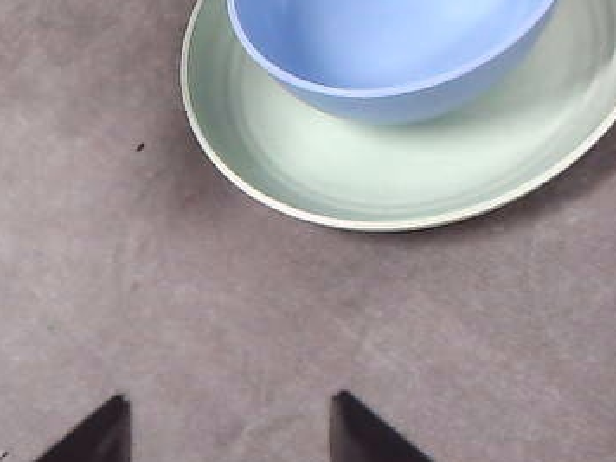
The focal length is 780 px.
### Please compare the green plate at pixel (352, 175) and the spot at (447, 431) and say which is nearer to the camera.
the spot at (447, 431)

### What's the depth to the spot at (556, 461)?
27.5 cm

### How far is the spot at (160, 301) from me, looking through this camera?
33.9 cm

